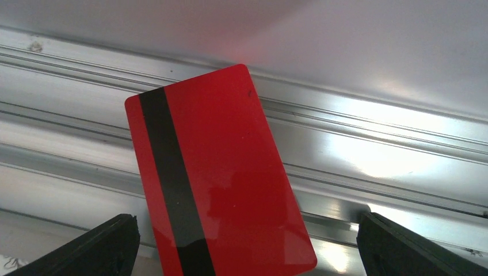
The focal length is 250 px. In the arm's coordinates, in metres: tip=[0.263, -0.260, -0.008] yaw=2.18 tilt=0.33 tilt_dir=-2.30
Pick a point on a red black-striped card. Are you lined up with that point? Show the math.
Red black-striped card: pixel (216, 178)
Where the gripper would land: (250, 228)
Gap right in the picture ≈ -0.013 m
Gap up in the picture ≈ 0.019 m
Picture right, in the arm's axes = (cos(yaw), sin(yaw)) = (cos(2.18), sin(2.18)) = (-0.572, 0.820)
Picture up, in the arm's axes = (-sin(yaw), cos(yaw)) = (-0.820, -0.572)
Move = gap right × picture right + gap up × picture up = -0.013 × (-0.572, 0.820) + 0.019 × (-0.820, -0.572) = (-0.008, -0.022) m
Goal = tip + move = (0.263, -0.260) + (-0.008, -0.022) = (0.255, -0.282) m
Length of the move = √((-0.008)² + (-0.022)²) = 0.023 m
Lined up (within 0.02 m)? 0.023 ≥ 0.02, so no
